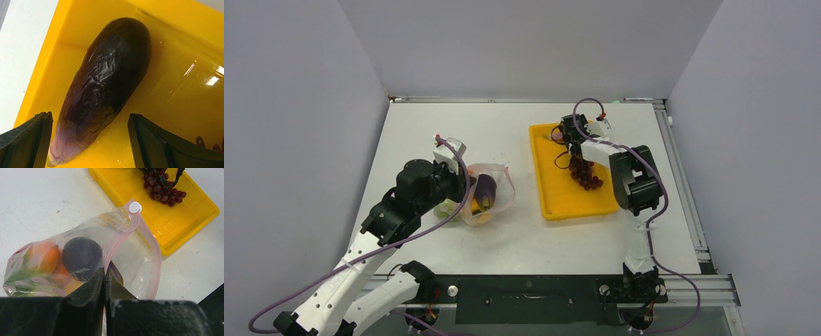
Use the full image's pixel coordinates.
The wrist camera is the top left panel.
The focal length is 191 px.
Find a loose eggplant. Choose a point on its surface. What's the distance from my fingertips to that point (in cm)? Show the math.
Where the fingertips would meet: at (90, 116), depth ≈ 14.9 cm
Loose eggplant: at (106, 75), depth ≈ 11.1 cm
Ahead = object depth - fingertip depth = 11.1 - 14.9 = -3.8 cm
Right of the fingertips ≈ 1.1 cm
Down from the fingertips ≈ -2.8 cm
Straight-line distance = √(ahead² + right² + down²) = √((-3.8)² + 1.1² + (-2.8)²) = 4.8 cm
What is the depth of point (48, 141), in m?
0.14
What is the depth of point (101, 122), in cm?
12.8
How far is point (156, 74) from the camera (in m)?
0.14
